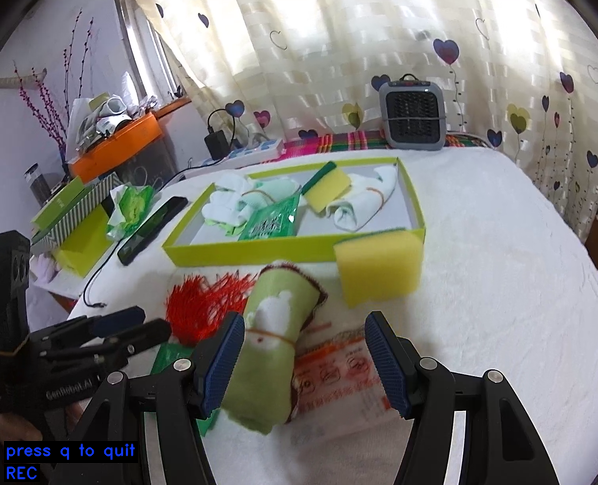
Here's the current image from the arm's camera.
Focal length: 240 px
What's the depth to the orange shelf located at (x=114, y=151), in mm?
421 mm

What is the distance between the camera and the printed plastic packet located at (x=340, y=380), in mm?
126 mm

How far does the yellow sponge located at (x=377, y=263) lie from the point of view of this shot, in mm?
153 mm

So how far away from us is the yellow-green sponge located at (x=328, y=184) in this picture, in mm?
236 mm

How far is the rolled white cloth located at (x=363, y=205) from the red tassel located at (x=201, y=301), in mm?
183 mm

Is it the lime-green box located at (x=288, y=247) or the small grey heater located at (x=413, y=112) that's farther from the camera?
The small grey heater

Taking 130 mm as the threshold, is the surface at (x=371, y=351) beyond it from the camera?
No

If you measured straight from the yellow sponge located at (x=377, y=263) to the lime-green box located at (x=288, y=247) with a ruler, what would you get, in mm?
86 mm

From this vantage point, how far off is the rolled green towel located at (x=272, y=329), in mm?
135 mm

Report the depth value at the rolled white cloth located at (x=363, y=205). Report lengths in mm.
227 mm

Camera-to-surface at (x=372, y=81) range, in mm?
419 mm

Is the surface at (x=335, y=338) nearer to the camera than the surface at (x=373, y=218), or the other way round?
The surface at (x=335, y=338)

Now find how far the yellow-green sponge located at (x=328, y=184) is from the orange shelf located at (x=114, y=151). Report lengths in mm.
523 mm

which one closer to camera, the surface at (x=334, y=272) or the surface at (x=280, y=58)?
The surface at (x=334, y=272)

